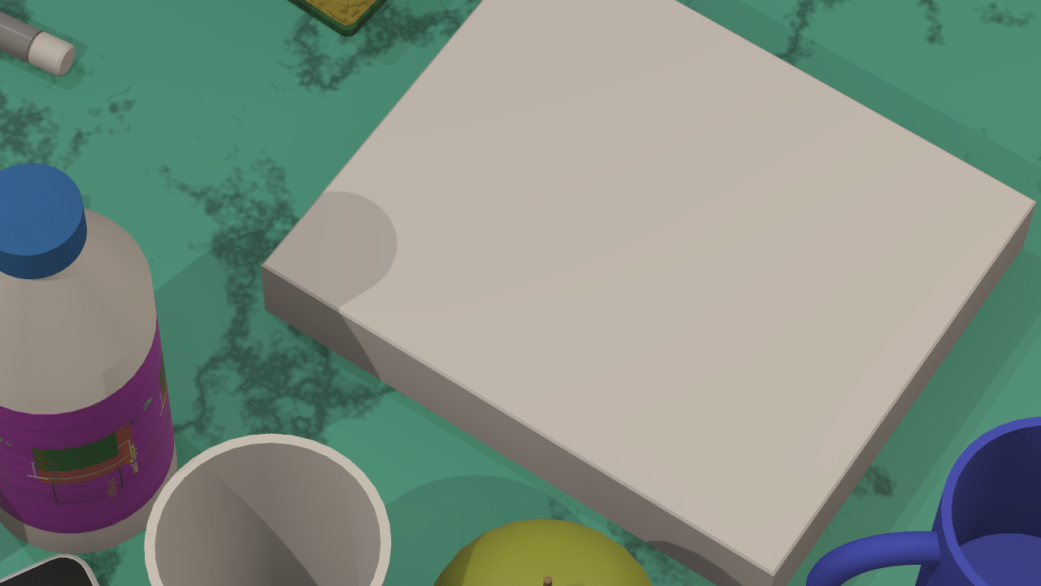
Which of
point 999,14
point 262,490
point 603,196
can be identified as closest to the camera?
point 262,490

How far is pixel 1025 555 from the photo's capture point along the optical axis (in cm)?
105.1

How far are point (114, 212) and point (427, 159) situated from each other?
108 millimetres

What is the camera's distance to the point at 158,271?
1.100m

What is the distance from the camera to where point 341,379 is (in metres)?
1.081

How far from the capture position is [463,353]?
3.455 feet

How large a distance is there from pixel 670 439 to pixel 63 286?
206mm

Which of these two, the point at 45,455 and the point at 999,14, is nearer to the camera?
the point at 45,455

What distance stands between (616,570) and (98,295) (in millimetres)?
171

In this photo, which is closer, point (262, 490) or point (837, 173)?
point (262, 490)

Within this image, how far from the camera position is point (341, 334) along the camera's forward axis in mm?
1072

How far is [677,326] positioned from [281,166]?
0.501 feet

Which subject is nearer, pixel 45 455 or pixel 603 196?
pixel 45 455

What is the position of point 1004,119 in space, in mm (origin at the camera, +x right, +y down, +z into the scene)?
(164, -59, 1138)

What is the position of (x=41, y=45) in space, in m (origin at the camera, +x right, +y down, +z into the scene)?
(-0.161, -0.083, 1.129)

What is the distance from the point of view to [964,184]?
42.87 inches

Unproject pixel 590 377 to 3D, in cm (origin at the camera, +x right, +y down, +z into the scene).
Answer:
(2.2, 2.6, 105.0)

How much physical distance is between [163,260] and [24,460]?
0.414 feet

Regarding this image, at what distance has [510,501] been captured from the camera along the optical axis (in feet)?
3.481

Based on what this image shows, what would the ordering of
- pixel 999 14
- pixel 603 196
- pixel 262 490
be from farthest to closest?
1. pixel 999 14
2. pixel 603 196
3. pixel 262 490

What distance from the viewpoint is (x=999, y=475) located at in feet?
3.336

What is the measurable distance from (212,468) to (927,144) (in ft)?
0.897

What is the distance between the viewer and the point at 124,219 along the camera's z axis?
3.641ft
